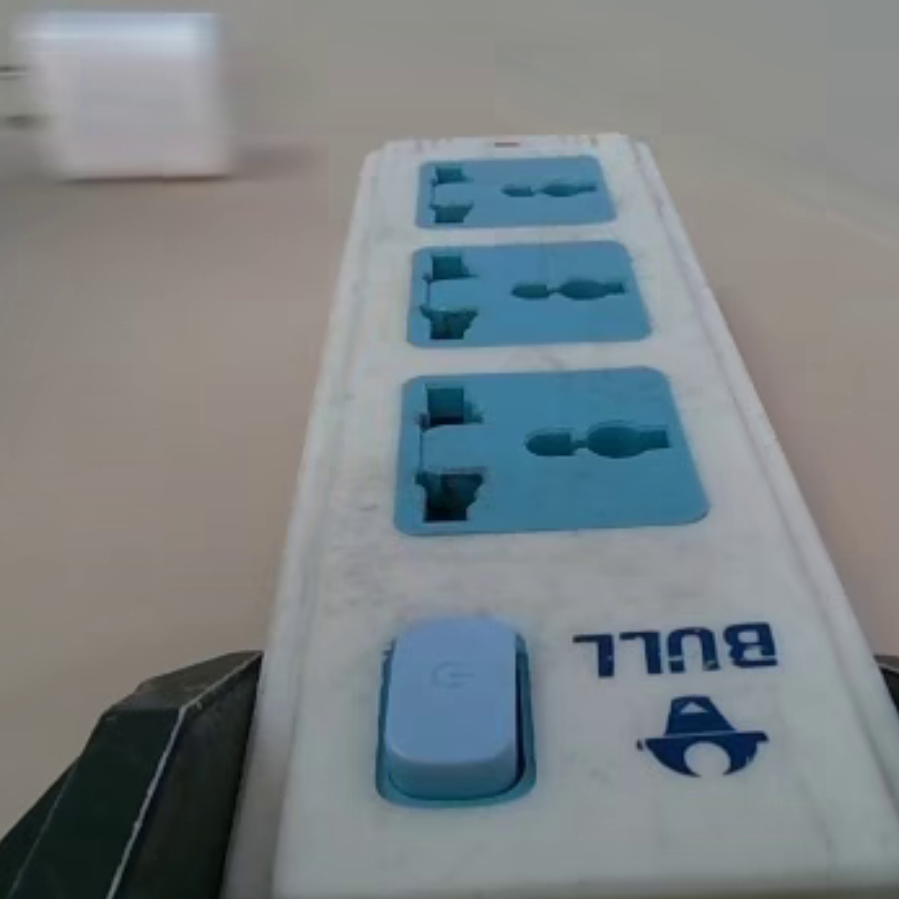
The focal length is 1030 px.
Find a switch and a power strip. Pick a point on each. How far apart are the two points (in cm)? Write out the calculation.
Switch: at (452, 739), depth: about 7.7 cm
Power strip: at (589, 809), depth: about 7.6 cm
Gap in the image plane: about 1.1 cm
Depth gap = 7.7 - 7.6 = 0.1 cm
Total distance = sqrt(gap in the image plane^2 + depth gap^2) = sqrt(1.1^2 + 0.1^2) = 1.1 cm
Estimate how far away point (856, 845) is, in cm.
7.2
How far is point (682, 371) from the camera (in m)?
0.12
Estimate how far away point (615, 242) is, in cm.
15.3
